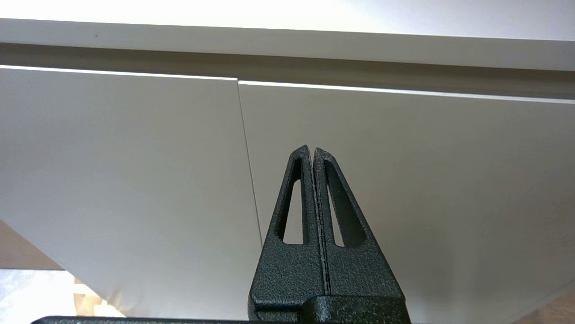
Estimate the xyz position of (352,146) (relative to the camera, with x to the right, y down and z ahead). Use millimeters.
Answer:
(68, -22, 311)

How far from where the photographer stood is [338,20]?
0.248m

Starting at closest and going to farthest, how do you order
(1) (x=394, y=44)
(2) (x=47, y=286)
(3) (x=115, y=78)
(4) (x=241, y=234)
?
(1) (x=394, y=44)
(3) (x=115, y=78)
(4) (x=241, y=234)
(2) (x=47, y=286)

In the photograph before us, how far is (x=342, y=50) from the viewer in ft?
0.822

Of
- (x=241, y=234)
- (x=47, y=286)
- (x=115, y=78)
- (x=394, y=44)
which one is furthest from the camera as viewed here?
(x=47, y=286)

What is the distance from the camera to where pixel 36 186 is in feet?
1.467

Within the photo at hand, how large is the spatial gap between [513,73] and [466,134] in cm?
6.4

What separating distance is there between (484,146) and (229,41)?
0.266 meters

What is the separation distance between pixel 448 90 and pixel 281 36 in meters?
0.157

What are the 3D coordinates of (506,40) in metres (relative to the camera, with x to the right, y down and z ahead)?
(0.173, -0.100, 0.230)

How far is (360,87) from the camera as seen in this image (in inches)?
10.64

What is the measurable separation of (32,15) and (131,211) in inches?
11.36

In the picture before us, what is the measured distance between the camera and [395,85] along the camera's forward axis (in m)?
0.267

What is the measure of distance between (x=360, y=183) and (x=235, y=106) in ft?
0.556

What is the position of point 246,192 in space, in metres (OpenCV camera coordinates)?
(-0.055, 0.035, 0.391)

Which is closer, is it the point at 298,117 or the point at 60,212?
the point at 298,117

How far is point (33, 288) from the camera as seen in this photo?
98.1 centimetres

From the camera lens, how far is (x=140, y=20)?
0.843 feet

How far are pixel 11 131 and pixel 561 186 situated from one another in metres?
0.648

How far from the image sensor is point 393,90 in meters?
0.265

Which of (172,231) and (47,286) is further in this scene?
(47,286)

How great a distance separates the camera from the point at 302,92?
10.82 inches
